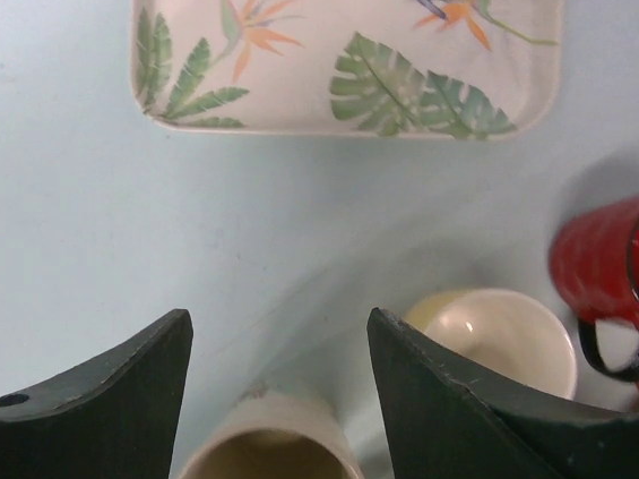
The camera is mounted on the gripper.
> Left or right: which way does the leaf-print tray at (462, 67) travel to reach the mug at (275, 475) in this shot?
left
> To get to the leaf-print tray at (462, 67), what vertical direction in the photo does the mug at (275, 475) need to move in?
up
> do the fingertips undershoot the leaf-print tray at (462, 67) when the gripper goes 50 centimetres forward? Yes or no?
no
